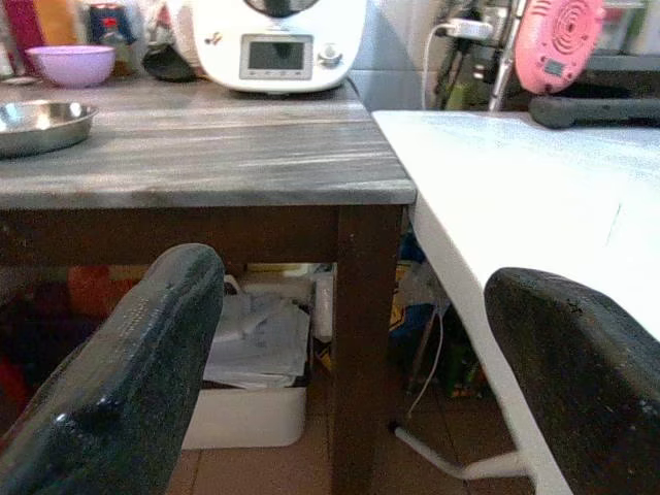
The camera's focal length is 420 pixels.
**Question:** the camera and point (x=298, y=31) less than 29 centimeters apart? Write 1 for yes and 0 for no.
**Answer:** 0

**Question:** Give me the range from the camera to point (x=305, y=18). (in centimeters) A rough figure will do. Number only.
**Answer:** 69

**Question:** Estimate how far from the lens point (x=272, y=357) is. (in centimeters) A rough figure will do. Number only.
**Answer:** 83

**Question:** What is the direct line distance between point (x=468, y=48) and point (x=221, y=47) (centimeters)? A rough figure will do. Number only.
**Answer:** 43

